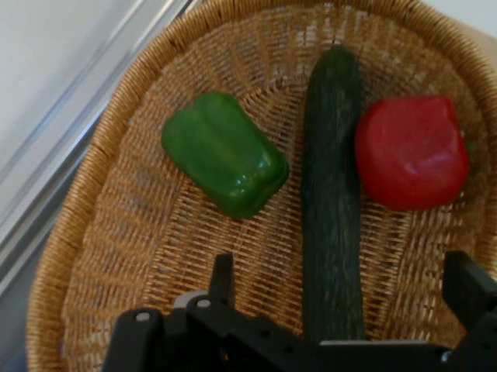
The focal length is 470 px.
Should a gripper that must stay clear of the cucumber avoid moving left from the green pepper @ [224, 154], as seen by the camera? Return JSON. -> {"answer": "no"}
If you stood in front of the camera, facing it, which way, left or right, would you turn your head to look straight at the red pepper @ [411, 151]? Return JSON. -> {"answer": "left"}
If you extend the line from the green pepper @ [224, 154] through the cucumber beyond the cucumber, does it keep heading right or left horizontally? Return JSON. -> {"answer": "right"}
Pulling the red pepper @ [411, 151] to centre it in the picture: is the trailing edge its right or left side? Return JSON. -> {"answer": "right"}
